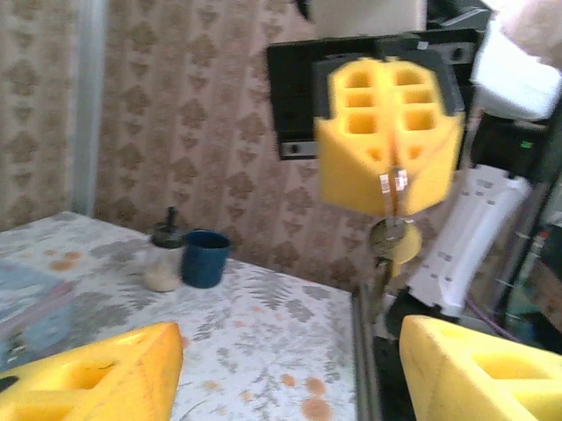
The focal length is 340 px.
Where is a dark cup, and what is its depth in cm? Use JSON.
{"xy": [205, 257], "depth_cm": 61.5}
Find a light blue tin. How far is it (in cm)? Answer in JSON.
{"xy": [26, 308], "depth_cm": 38.5}
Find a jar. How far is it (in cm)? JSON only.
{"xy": [164, 258], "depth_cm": 58.3}
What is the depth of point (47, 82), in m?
0.707
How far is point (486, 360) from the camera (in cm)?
7.1
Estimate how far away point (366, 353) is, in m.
0.557
